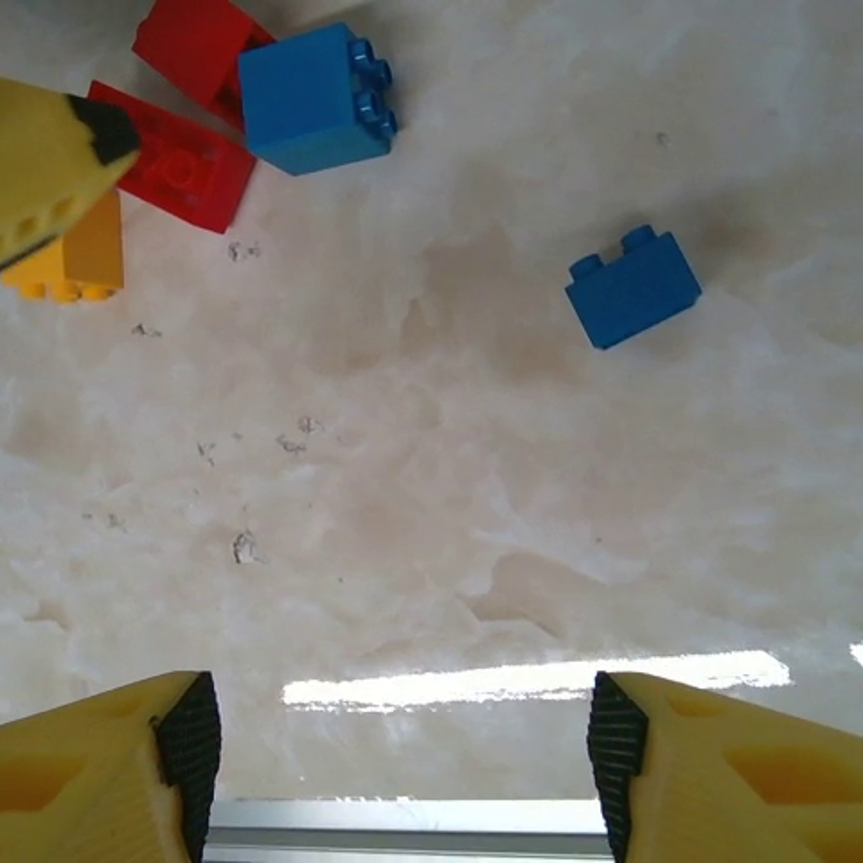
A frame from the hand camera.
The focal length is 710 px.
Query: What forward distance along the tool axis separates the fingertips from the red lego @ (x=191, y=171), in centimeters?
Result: 19.4
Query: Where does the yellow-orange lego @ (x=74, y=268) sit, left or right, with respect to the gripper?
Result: left
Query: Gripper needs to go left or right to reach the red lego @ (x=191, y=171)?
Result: left
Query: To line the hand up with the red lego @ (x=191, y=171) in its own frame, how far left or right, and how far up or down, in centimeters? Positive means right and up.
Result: [-7.3, 5.0]
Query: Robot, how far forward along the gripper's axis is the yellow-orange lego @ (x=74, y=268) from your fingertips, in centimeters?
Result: 19.6
